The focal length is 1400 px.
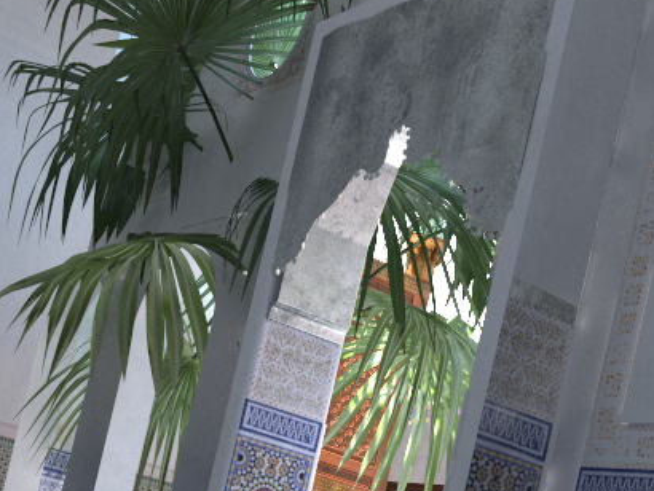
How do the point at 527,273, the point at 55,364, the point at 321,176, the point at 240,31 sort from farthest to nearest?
the point at 240,31, the point at 55,364, the point at 321,176, the point at 527,273

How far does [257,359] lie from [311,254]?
359 millimetres

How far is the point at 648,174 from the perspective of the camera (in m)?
3.45

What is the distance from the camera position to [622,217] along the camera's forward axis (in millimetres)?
3489

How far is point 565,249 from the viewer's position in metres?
3.48

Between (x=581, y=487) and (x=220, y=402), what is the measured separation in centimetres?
185

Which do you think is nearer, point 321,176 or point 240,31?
point 321,176

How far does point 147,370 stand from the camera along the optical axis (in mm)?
5402

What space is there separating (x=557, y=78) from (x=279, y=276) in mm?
1158

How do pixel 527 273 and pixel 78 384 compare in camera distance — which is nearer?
pixel 527 273

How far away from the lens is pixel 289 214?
431cm

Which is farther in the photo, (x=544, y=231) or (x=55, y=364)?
(x=55, y=364)

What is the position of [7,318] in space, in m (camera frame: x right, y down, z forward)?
(-2.00, 0.47, 9.08)

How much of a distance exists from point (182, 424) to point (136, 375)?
48.0 inches

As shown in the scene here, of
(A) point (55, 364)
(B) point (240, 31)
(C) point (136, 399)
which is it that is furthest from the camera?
(B) point (240, 31)

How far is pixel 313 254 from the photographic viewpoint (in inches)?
170

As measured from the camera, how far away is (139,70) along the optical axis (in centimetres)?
523

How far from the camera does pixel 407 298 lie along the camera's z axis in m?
7.24

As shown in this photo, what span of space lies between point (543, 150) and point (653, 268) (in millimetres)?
398

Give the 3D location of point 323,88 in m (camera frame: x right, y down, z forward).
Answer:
(-0.01, -0.45, 4.36)

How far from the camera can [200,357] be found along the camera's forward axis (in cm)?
496

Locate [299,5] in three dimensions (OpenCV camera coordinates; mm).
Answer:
(-90, -820, 5299)

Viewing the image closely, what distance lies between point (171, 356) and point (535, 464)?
74.6 inches
